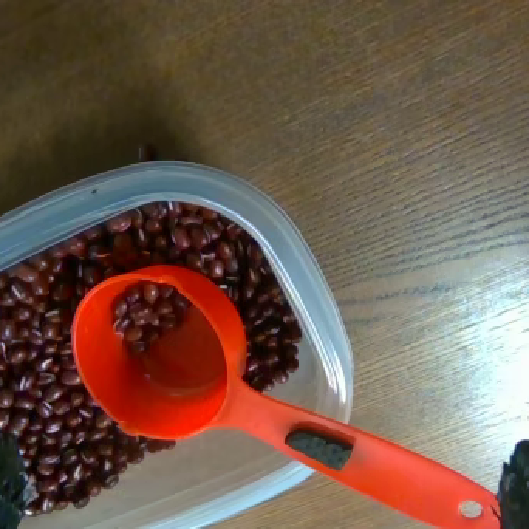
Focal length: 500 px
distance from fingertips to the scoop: 4 inches.
